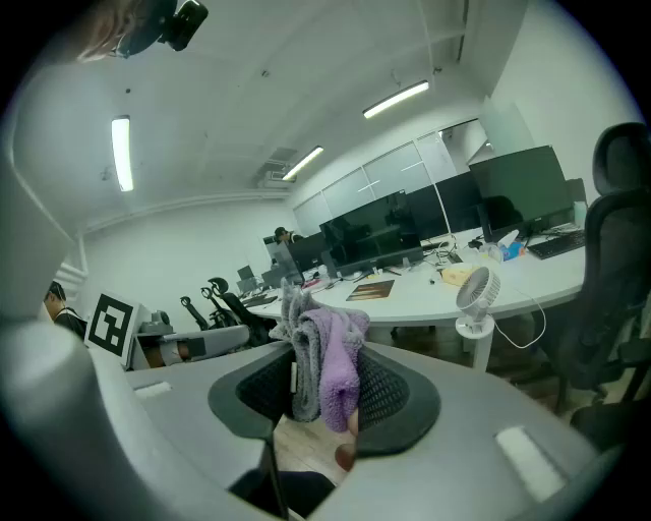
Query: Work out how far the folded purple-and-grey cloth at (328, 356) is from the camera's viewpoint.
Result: 9 centimetres
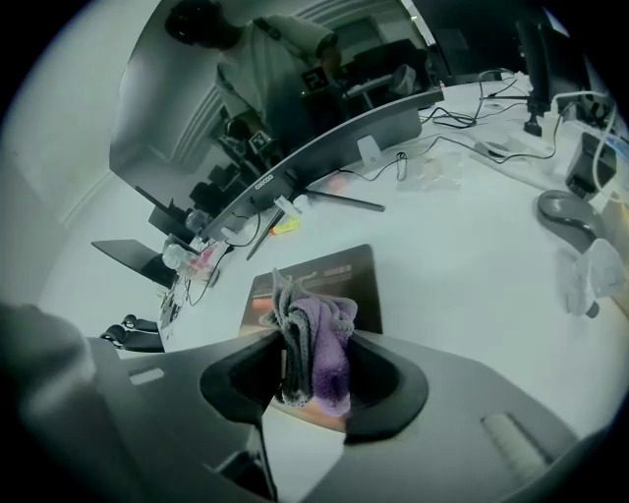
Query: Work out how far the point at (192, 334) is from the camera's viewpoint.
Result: 37 centimetres
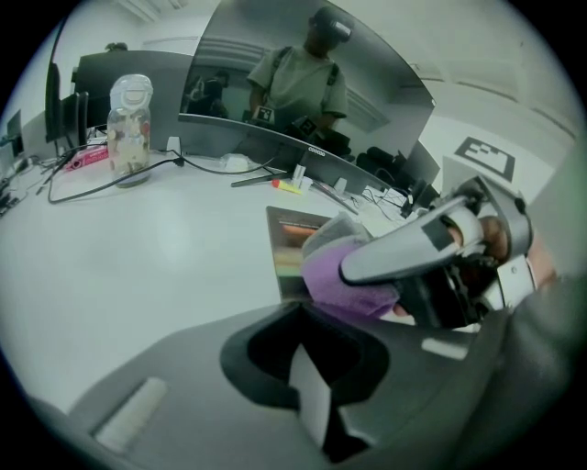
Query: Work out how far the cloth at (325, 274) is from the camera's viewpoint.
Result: 11 centimetres
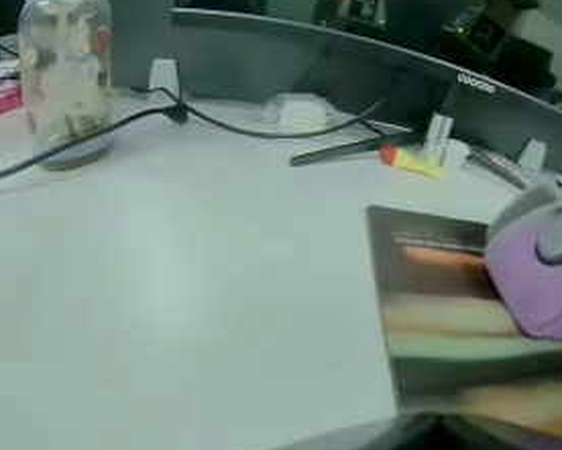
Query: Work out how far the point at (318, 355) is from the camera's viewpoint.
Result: 13 centimetres
